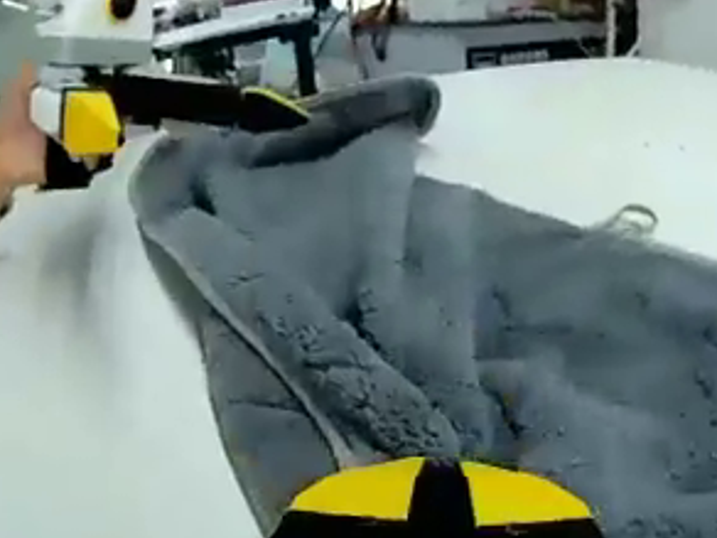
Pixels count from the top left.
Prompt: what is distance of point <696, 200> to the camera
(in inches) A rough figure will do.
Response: 11 in

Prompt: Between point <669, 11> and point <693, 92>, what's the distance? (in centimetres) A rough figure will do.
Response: 211 cm

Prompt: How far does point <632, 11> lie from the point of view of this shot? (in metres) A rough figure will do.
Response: 2.22 m

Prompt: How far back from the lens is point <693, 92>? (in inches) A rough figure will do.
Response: 24 in

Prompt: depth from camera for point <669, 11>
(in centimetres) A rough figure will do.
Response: 207 cm

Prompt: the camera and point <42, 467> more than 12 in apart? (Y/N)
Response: N

